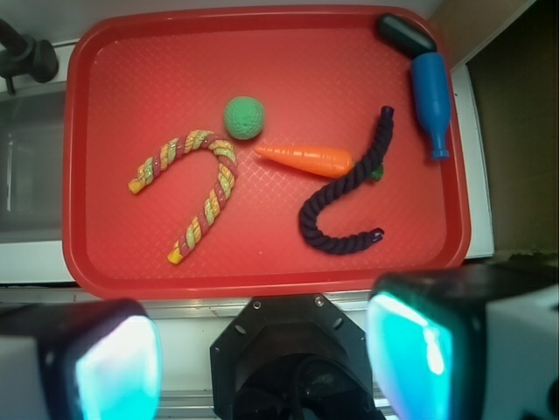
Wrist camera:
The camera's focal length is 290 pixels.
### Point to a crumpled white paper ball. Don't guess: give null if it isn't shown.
null

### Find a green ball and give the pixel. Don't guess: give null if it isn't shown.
(243, 118)

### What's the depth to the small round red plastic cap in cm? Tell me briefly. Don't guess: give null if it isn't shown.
null

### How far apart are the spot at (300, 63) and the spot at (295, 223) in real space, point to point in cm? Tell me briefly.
16.7 cm

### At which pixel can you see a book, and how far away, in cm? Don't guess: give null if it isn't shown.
null

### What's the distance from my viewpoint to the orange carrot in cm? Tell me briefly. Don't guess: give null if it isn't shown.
About 26.9 cm.

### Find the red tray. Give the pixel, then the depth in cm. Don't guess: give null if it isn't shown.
(97, 52), 29.1 cm

